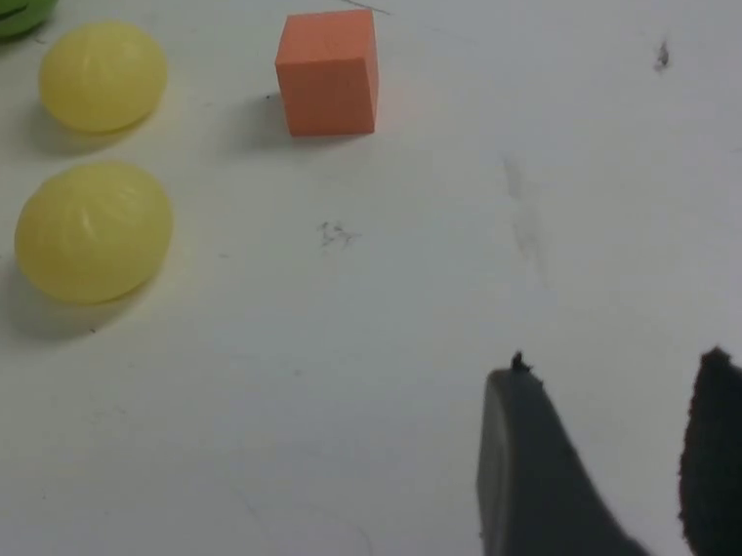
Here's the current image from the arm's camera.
Given a maximum jaw aperture of 4 centimetres, is the pale yellow dome-shaped bun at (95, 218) too wide to be grasped between the jaws?
[A] No [B] Yes
[B]
what sideways direction should the pale yellow dome-shaped bun move in to be centred in the image horizontally?
[A] right [B] left
[A]
